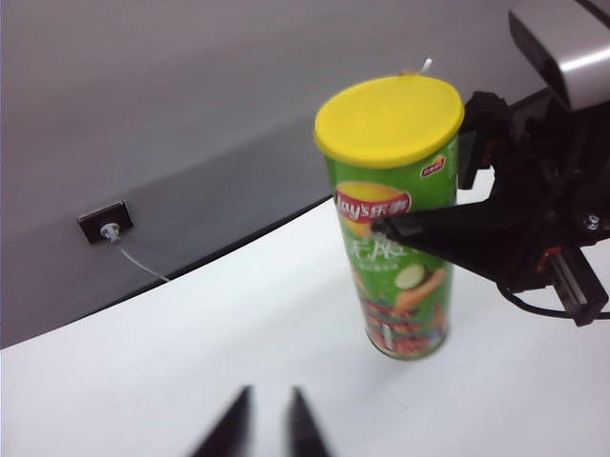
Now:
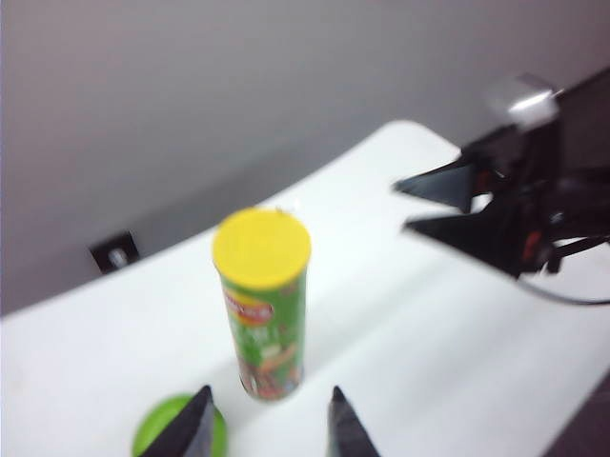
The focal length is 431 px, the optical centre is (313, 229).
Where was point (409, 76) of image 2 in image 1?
[448, 42]
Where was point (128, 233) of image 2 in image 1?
[122, 204]
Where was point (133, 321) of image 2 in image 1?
[149, 371]
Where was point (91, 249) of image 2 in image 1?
[82, 224]
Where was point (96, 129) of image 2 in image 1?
[93, 94]
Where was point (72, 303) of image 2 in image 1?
[73, 342]
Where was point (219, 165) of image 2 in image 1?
[231, 135]
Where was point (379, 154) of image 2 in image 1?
hidden
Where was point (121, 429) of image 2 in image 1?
out of view
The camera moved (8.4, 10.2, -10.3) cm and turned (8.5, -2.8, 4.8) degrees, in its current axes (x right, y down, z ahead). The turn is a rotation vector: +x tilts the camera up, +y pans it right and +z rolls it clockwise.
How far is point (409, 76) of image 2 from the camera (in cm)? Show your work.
Match in image 1: (448, 42)
Lens distortion: small
With the camera's turn undone = (448, 42) rotated by (-8.5, 2.8, -4.8) degrees = (451, 101)
Parallax in x = 451 - 409 = 42 px
Pixels from centre = 451 - 313 = 138 px
Depth = (focal length * move right - pixels from centre * move ahead) / parallax = (431 * 8.4 - 138 * (-10.3)) / 42 = (3620.4 - (-1421.4)) / 42 = 5041.8 / 42 = 120.0 cm
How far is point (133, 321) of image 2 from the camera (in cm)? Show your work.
Match in image 1: (149, 371)
Lens distortion: small
With the camera's turn undone = (149, 371) rotated by (-8.5, 2.8, -4.8) degrees = (179, 456)
Parallax in y = 456 - 321 = 135 px
Pixels from centre = 456 - 229 = 227 px
Depth = (focal length * move down - pixels from centre * move ahead) / parallax = (431 * 10.2 - 227 * (-10.3)) / 135 = (4396.2 - (-2338.1)) / 135 = 6734.3 / 135 = 49.9 cm
